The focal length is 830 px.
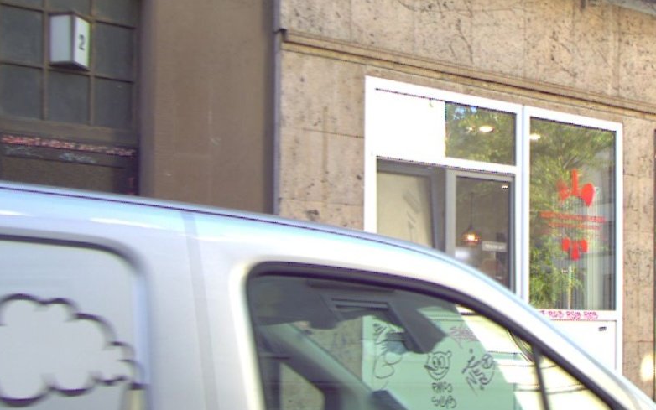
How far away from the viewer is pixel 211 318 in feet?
4.64

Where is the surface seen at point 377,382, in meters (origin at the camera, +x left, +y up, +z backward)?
(-0.21, -0.71, -3.37)

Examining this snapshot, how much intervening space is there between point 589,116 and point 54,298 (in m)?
7.06

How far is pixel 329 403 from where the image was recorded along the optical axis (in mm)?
3262

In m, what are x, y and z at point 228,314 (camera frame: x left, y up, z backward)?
(0.19, -0.21, -1.61)

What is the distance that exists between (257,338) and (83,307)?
33 cm

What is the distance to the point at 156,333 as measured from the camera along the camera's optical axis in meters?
1.51

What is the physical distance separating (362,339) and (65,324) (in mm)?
581

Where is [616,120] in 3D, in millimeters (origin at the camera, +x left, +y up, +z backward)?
(-2765, 772, -7918)

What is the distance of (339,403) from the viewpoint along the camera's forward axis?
3.27m

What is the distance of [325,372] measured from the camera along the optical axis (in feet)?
10.5

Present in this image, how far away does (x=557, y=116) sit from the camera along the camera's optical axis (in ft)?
24.9

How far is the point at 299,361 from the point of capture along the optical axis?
3.21 metres

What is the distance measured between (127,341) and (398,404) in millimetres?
2032

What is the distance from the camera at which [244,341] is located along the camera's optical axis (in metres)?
1.58

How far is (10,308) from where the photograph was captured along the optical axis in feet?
4.60

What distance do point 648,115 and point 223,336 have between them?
7557 mm

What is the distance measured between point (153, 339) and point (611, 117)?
23.6 feet
